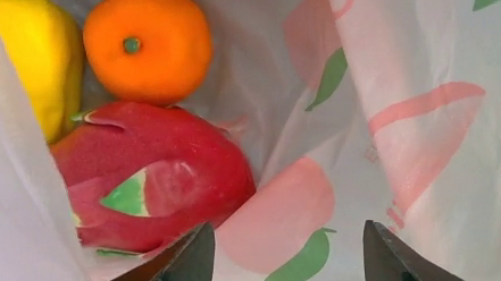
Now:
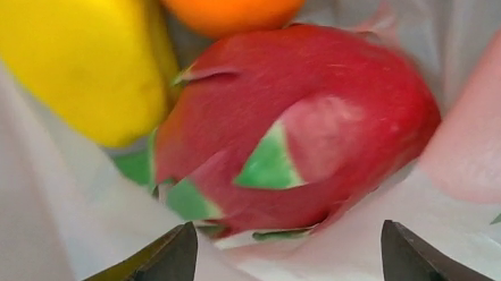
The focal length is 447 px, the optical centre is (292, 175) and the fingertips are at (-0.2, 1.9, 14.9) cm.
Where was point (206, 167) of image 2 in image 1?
[80, 186]
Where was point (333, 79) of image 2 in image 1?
[189, 153]
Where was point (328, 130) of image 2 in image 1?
[176, 185]
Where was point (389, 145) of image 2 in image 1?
[214, 206]
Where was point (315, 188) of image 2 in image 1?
[155, 222]
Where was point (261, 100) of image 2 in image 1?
[136, 152]
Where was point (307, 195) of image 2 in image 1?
[148, 225]
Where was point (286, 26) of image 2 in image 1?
[169, 107]
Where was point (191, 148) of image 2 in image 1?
[72, 170]
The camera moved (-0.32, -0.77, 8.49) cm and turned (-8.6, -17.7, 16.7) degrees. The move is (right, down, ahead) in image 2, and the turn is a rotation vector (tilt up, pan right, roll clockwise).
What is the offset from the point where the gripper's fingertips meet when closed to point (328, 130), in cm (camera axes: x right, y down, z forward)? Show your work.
Same point in image 1: (176, 185)
Lens distortion: small, but the point shifts too little to triangulate reliably
Estimated depth: about 16.3 cm
Right of the camera = (x - centre x) * depth / focal length = (328 - 292) * 16.3 / 447 = 1.3 cm
Down from the camera = (y - centre y) * depth / focal length = (130 - 175) * 16.3 / 447 = -1.6 cm
From the fingertips = (right, down, depth) - fingertips = (1.3, -1.6, 16.3) - (-0.2, 1.9, 14.9) = (1.5, -3.5, 1.4) cm
Between the fingers? no
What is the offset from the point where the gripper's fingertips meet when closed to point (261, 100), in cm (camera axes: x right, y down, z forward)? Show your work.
Same point in image 1: (136, 152)
Lens distortion: small
With the camera's turn undone = (136, 152) rotated by (8.6, 17.7, -16.7) degrees = (268, 112)
Shift in y = 112 - 100 = 12 px
Pixels from centre = 112 - 175 = -63 px
Depth = (focal length * move down - pixels from centre * move ahead) / shift = (447 * (-0.77) - (-63) * 8.49) / 12 = (-344.19 - (-534.87)) / 12 = 190.68 / 12 = 15.9 cm
Right of the camera = (x - centre x) * depth / focal length = (261 - 292) * 15.9 / 447 = -1.1 cm
Down from the camera = (y - centre y) * depth / focal length = (100 - 175) * 15.9 / 447 = -2.7 cm
From the fingertips = (right, down, depth) - fingertips = (-1.1, -2.7, 15.9) - (-0.2, 1.9, 14.9) = (-0.9, -4.6, 1.0) cm
Between the fingers? no
